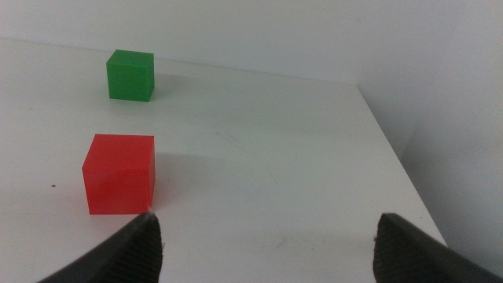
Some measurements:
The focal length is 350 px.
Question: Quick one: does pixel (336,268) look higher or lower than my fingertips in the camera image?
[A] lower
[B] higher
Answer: [A] lower

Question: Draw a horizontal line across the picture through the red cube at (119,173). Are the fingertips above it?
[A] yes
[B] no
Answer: [B] no

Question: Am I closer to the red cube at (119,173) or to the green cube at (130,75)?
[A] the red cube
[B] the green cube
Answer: [A] the red cube

